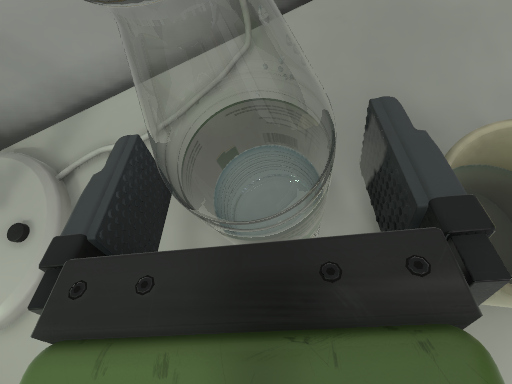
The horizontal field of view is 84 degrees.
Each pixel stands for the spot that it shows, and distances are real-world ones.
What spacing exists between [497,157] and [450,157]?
0.166 feet

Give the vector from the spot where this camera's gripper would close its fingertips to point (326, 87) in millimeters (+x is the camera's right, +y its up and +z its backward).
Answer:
(64, 76, -128)

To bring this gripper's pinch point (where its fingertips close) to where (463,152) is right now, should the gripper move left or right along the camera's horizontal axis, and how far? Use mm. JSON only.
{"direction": "right", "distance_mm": 101}

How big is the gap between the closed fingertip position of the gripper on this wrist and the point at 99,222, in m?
0.069

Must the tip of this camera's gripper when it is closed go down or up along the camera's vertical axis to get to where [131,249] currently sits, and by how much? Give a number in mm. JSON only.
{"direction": "down", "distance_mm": 41}

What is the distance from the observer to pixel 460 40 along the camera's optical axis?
0.822 feet

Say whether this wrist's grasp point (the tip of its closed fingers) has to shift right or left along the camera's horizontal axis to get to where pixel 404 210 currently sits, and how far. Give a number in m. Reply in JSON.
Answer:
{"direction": "right", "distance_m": 0.045}

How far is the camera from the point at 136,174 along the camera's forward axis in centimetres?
11.7

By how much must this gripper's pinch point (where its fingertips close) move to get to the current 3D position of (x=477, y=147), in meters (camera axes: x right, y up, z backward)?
(0.109, 0.003, -0.009)

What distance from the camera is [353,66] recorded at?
0.854ft

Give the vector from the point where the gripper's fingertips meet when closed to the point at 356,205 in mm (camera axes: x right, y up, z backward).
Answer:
(77, -29, -88)

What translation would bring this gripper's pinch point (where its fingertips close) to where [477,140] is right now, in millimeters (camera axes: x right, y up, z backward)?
(101, 5, 1)

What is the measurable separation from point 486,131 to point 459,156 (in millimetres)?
20

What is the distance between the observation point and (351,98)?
0.250m

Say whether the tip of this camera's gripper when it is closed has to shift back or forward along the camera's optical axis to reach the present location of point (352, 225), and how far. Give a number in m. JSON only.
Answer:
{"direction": "forward", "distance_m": 0.084}

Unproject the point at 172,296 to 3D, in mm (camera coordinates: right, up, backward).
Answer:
(-19, -24, -64)

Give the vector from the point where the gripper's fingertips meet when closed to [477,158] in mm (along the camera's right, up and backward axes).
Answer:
(119, -1, -22)

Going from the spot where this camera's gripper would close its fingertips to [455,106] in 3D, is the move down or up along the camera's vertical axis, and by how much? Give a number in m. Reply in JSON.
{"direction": "up", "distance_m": 0.051}

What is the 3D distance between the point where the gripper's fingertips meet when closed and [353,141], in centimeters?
13.6

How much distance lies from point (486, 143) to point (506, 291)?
0.232 feet
